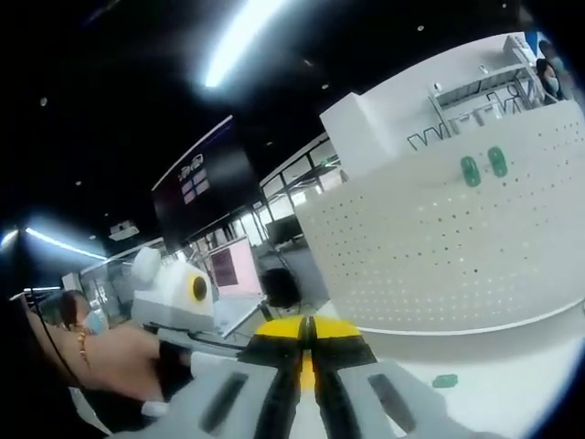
[request] distance from the spot at pixel (186, 78) to the plate at (439, 248), in meters? Reply in plain English.
[reply] Approximately 2.29 meters.
[request] What's the as-the-crow-flies distance from the spot at pixel (378, 125) to the spot at pixel (421, 307), in meters? Reply in plain English.
[reply] Best guess: 2.75 meters.
[request] If I'm looking through this camera, how far away is the spot at pixel (400, 126), in meters? Reply in plain English.
[reply] About 2.23 meters.
[request] how far apart the spot at pixel (400, 126) and the spot at pixel (347, 130)
Measure in meters. Reply in plain English.
[reply] 0.80 meters or so.
